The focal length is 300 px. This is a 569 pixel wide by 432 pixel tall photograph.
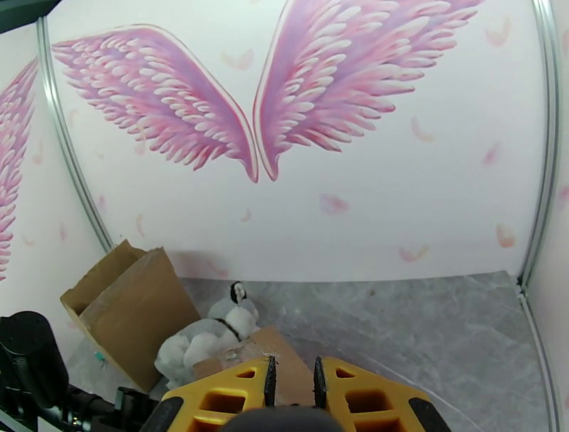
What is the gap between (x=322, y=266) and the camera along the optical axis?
2.238ft

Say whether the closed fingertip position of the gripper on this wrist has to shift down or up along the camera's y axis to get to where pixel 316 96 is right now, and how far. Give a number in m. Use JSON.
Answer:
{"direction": "up", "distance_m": 0.265}

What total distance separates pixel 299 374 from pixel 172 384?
0.32m

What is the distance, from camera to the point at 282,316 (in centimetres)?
63.2

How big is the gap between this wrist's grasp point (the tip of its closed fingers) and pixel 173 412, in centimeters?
4.7

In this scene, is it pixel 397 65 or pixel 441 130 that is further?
pixel 441 130

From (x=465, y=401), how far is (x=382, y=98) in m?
0.54

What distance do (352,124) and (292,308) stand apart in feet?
1.33

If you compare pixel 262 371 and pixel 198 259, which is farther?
pixel 198 259

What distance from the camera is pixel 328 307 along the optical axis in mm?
628

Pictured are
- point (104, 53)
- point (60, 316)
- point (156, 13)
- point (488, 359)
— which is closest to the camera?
point (488, 359)

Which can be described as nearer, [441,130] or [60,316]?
[441,130]

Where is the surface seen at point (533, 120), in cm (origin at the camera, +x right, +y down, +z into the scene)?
(46.4, -18.9, 40.4)

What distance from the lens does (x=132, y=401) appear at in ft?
0.62

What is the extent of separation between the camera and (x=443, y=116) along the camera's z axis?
46.2 cm

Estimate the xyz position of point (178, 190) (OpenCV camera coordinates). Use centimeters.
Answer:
(-27.3, -6.7, 67.6)

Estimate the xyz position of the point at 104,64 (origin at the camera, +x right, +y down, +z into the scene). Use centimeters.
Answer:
(-47.4, -38.5, 54.9)

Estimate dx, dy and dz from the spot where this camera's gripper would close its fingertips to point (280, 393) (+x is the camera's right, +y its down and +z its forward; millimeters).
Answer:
(-17, 153, 210)

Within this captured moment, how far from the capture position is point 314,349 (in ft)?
1.76

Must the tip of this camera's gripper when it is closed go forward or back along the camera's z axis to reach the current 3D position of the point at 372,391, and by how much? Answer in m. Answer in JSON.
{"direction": "back", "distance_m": 0.023}

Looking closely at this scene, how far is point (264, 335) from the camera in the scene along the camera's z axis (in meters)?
0.39

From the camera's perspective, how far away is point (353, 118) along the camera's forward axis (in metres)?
0.51

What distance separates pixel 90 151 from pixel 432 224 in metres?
0.90

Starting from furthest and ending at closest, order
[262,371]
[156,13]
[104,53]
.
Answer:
1. [104,53]
2. [156,13]
3. [262,371]

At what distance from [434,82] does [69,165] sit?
3.172 ft

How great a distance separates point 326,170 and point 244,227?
0.776ft

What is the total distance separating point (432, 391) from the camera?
39.1cm
